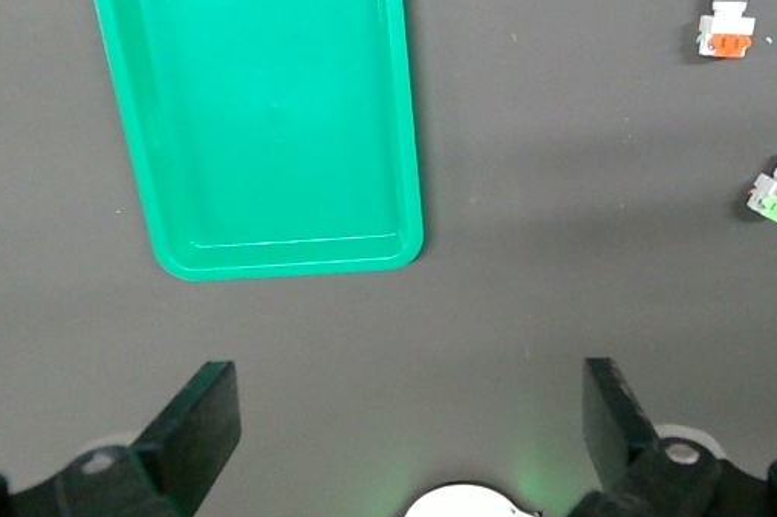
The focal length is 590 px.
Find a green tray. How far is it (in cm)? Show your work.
Location: (253, 23)
Edges: (120, 106), (408, 80)
Size in the image = sqrt((408 - 120)^2 + (106 - 80)^2) = 289 px
Physical size ≈ 26.1 cm
Distance from the camera = focal length * physical size / size in the image = 590 * 26.1 / 289 = 53.3 cm
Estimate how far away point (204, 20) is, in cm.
53.5
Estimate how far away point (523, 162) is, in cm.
57.6
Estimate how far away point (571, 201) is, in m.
0.588
